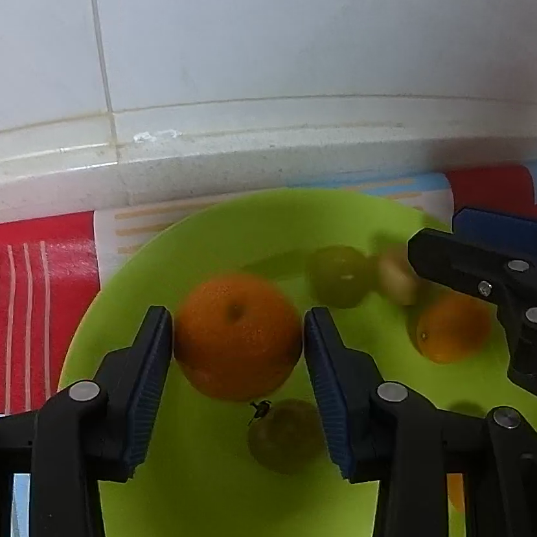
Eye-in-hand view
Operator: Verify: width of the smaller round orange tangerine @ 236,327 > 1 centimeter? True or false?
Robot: True
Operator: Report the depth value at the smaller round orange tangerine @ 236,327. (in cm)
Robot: 9.7 centimeters
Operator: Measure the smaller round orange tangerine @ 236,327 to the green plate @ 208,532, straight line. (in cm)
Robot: 8.6 centimeters
